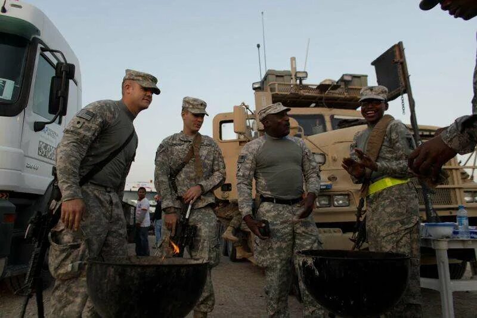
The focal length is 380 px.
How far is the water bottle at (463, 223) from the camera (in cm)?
336.9
